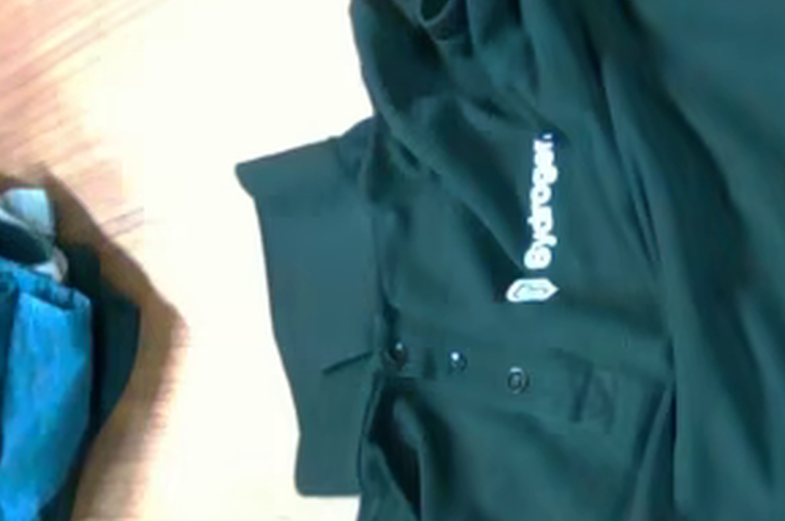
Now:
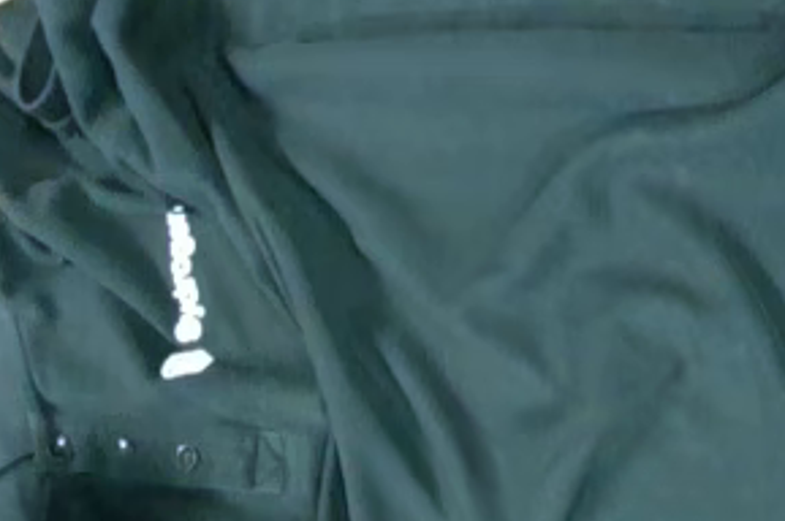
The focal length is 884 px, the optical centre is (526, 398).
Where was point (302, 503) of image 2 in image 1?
[625, 447]
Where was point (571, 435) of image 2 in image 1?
out of view
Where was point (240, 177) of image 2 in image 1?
[624, 112]
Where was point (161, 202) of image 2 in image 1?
[537, 128]
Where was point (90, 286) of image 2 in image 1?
[450, 202]
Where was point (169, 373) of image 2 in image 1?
[514, 297]
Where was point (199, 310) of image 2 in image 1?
[551, 240]
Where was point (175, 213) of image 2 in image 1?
[543, 140]
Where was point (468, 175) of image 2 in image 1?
out of view
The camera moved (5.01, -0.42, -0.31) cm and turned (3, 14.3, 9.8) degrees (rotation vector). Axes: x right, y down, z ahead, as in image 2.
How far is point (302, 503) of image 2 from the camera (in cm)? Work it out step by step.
In image 1: (625, 447)
Lens distortion: small
Without the rotation = (625, 447) rotated by (-3, -14.3, -9.8) degrees = (415, 495)
Shift in x = 415 − 302 = 113 px
Pixels from centre = 415 − 526 = -111 px
Depth = (focal length × move right − pixels from centre × move ahead) / shift = (884 × 5.01 − (-111) × (-0.31)) / 113 = (4428.84 − 34.41) / 113 = 4394.43 / 113 = 38.9 cm
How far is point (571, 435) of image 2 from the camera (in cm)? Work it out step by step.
In image 1: out of view, so can't triangulate
Estimated depth ≈ 34.8 cm
